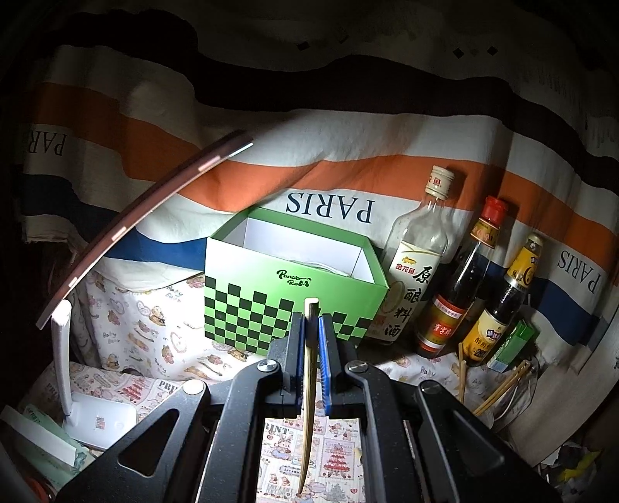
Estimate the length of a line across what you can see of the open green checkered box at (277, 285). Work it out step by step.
True size ≈ 17.3 cm
Edge pixels: (205, 266), (377, 312)
Size in the image = √((377 - 205)² + (312 - 266)²) = 178 px
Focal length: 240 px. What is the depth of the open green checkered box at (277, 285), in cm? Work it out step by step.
Depth = focal length × true size / size in the image = 240 × 17.3 / 178 = 23.3 cm
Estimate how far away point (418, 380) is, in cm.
30.3
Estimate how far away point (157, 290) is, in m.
0.297
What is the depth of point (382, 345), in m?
0.316
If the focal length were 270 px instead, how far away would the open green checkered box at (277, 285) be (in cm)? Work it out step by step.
Depth = focal length × true size / size in the image = 270 × 17.3 / 178 = 26.2 cm
